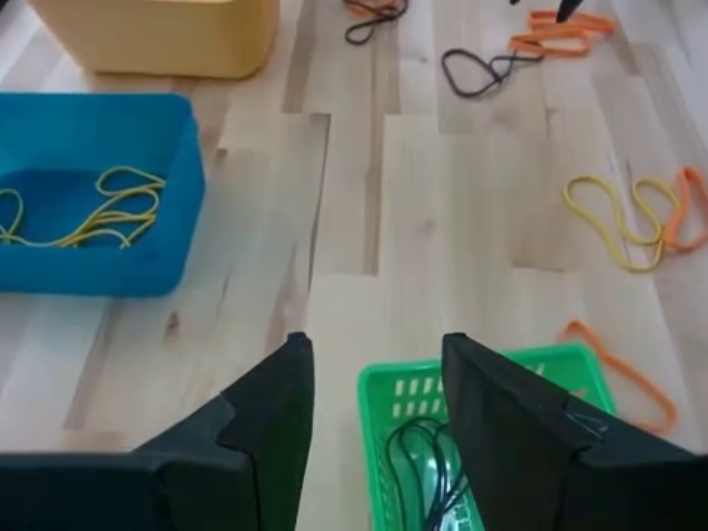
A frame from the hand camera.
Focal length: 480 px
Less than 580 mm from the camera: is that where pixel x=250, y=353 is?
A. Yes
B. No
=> A
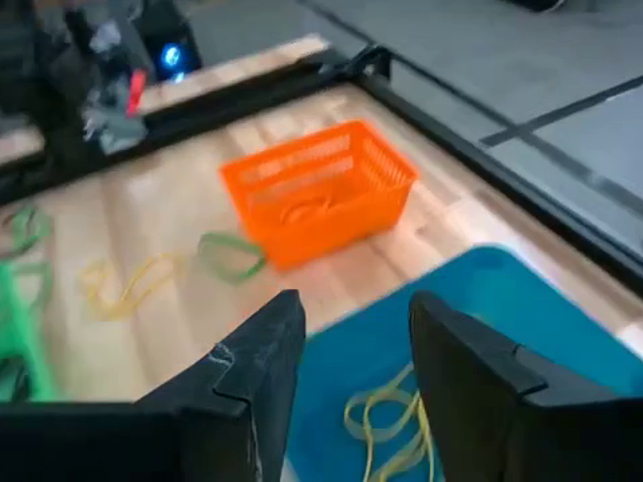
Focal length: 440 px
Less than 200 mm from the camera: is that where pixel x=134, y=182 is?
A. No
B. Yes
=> A
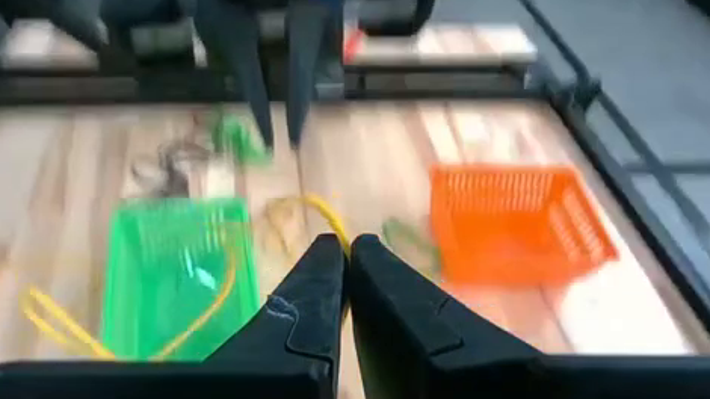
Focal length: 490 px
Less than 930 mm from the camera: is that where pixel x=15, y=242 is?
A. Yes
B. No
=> A
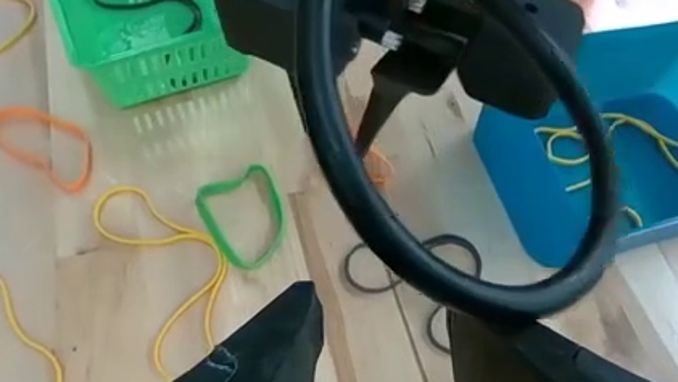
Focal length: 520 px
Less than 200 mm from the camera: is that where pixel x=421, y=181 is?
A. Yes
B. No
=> B
